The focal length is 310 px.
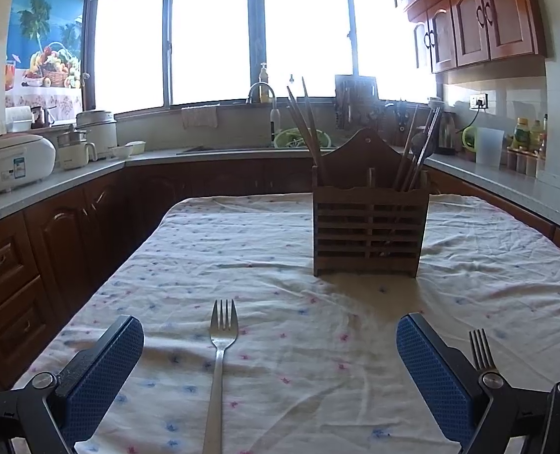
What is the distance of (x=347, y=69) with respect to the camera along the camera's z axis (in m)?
1.878

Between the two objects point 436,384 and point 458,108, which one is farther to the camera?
point 458,108

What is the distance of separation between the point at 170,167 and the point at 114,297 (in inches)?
45.69

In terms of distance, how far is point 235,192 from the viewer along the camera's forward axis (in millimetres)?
1425

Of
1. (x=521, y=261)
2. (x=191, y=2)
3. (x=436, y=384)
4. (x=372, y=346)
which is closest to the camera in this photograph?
(x=436, y=384)

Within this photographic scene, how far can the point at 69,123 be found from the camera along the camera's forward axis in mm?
1577

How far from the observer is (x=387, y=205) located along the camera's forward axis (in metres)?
0.355

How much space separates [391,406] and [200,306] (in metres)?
0.222

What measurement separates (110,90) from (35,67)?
71.1cm

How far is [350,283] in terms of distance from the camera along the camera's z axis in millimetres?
368

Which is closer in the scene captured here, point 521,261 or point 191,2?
point 521,261

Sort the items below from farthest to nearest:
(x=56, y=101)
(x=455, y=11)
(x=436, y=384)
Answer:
(x=56, y=101) > (x=455, y=11) > (x=436, y=384)

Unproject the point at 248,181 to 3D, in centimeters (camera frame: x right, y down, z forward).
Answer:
(-14.3, -20.9, 140.8)

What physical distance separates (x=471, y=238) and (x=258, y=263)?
0.385 meters

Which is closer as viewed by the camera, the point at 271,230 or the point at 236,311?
the point at 236,311

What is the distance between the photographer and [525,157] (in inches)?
35.75

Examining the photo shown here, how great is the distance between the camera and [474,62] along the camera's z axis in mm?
1049

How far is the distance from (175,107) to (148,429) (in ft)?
7.015

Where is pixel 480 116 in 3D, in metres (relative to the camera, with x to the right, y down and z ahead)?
(1.187, -0.648, 1.452)

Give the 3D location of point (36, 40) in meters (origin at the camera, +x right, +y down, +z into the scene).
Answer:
(-1.501, -1.176, 1.187)

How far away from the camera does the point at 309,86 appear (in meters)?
1.914

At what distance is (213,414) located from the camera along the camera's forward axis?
18.9 centimetres

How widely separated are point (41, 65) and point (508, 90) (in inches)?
106.46
